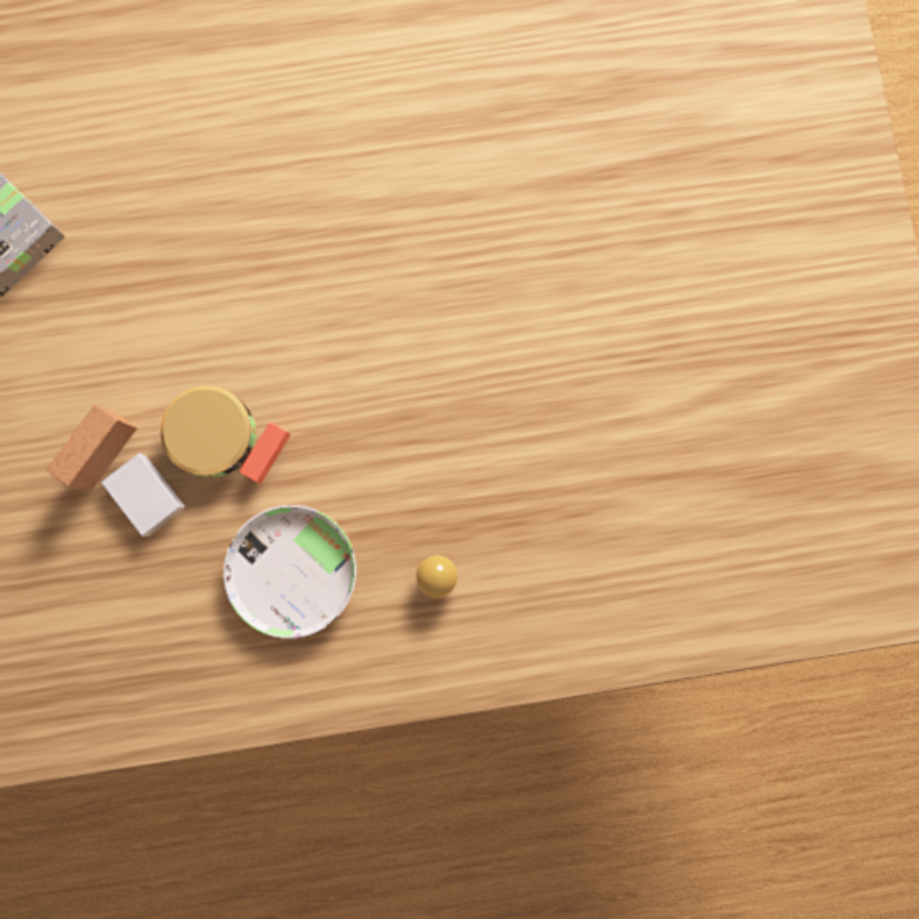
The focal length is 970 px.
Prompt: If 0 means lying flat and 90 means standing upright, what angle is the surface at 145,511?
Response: 0°

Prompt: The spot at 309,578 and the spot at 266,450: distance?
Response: 12.9 centimeters

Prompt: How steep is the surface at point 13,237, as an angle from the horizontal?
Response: 0°

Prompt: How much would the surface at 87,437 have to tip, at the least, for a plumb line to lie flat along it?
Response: 90°

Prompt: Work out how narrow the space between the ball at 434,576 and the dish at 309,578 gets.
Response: 5.7 centimeters

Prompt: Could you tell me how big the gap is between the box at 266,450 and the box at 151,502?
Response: 6.5 centimeters

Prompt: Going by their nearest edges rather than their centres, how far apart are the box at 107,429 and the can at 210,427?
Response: 3.1 centimeters

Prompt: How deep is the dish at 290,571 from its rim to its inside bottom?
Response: 1.6 centimeters

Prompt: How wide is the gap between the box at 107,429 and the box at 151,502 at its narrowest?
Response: 0.9 centimeters

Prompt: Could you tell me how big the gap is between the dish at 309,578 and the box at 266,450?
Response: 2.8 centimeters

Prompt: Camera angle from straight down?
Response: 6°

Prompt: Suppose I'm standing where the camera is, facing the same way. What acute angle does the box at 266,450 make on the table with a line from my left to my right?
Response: 60°

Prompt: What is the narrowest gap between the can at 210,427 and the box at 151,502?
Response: 2.2 centimeters

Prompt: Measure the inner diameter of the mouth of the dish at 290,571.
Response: 12.2 centimeters

